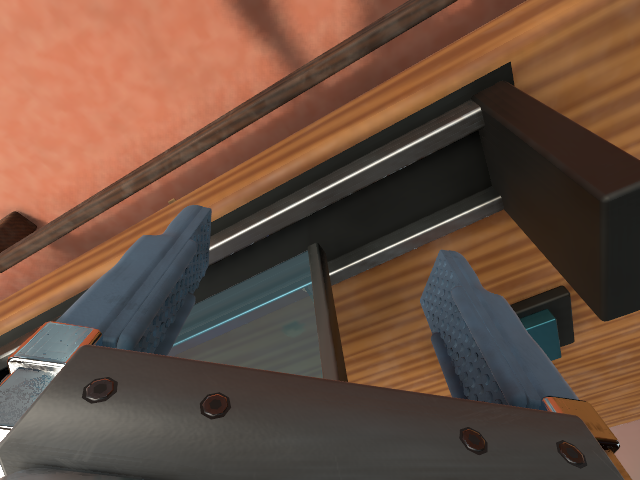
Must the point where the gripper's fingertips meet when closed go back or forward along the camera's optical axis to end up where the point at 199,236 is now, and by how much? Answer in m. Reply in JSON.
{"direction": "back", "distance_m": 0.024}

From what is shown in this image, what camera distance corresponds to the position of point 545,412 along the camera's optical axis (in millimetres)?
69

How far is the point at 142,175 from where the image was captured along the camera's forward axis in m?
0.85

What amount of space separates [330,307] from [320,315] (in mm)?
11

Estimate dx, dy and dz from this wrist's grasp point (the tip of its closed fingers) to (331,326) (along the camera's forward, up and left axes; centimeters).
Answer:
(7.3, -4.7, -0.6)

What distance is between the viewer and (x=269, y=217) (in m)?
0.27

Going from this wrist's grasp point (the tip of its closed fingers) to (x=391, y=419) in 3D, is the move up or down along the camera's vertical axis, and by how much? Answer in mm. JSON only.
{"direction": "down", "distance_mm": 23}

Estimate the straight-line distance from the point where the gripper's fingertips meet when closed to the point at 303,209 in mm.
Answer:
120

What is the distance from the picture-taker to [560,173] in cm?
17.0

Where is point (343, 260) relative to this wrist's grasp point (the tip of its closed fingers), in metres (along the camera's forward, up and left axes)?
(0.165, -0.011, -0.020)

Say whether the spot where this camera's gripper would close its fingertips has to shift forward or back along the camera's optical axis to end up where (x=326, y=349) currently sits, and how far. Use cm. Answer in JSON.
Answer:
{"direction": "forward", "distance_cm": 6.1}

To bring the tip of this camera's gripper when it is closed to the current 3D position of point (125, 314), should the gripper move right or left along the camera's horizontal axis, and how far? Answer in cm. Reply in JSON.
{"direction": "left", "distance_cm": 4.7}

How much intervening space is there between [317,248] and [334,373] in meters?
0.11

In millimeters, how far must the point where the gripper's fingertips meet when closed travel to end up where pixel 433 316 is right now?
51

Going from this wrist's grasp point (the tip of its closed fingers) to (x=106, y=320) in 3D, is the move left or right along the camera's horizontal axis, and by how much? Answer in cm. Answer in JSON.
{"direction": "left", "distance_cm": 4.9}

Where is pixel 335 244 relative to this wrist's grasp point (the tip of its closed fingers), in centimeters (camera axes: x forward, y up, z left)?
(16.4, 0.3, -1.3)

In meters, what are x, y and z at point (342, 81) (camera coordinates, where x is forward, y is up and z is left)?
(0.979, 0.434, -0.062)

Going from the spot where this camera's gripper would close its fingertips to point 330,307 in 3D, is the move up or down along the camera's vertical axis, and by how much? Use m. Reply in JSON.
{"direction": "down", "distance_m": 0.038}

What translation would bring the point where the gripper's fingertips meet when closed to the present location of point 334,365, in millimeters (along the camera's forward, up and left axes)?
(51, -64, -7)
